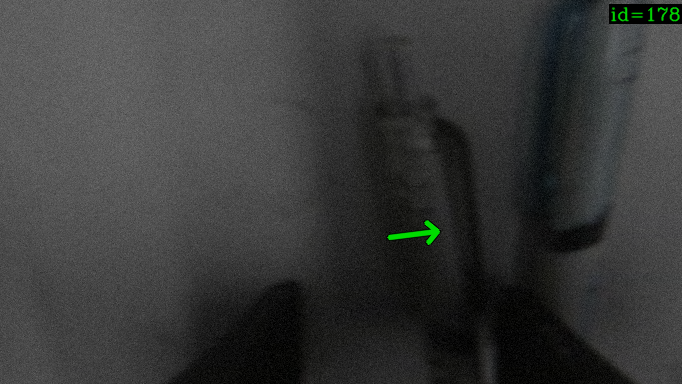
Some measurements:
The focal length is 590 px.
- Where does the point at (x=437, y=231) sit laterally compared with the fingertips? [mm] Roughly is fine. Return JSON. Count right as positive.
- {"right_mm": 8}
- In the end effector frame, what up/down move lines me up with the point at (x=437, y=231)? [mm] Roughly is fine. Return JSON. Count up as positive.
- {"up_mm": 26}
